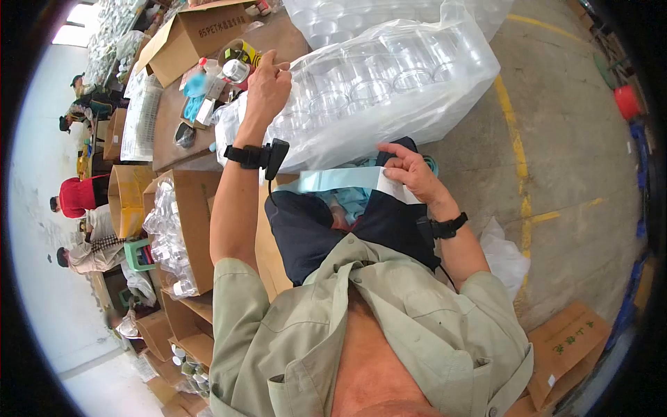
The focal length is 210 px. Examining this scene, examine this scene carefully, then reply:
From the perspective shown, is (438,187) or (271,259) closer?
(438,187)

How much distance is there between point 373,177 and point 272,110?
226 mm

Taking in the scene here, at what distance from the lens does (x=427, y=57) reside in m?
0.330

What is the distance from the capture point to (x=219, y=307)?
0.245 meters

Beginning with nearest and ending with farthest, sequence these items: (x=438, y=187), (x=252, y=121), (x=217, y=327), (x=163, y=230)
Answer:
(x=217, y=327) → (x=252, y=121) → (x=438, y=187) → (x=163, y=230)

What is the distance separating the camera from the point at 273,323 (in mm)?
257

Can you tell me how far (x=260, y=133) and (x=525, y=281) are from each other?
142.5 centimetres

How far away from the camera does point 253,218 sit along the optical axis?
347 mm

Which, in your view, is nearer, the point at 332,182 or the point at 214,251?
the point at 214,251

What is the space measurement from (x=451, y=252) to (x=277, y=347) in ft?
1.210

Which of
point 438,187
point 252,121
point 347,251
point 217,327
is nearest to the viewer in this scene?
point 217,327

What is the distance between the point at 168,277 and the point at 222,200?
1097 mm

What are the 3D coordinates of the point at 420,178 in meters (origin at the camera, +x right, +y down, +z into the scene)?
(0.158, -0.049, 0.377)

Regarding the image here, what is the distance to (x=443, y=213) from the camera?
0.391 meters

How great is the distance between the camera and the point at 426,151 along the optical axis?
0.968 metres

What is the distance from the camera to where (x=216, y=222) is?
0.306 m

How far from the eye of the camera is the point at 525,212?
0.802 meters

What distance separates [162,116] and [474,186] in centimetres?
188.4

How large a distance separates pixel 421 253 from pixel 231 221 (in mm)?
459

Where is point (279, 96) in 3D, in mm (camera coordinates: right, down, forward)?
(-87, -167, 293)

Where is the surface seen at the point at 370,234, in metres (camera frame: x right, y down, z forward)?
(0.094, 0.081, 0.571)

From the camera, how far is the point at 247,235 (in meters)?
0.331

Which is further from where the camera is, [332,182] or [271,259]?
[271,259]
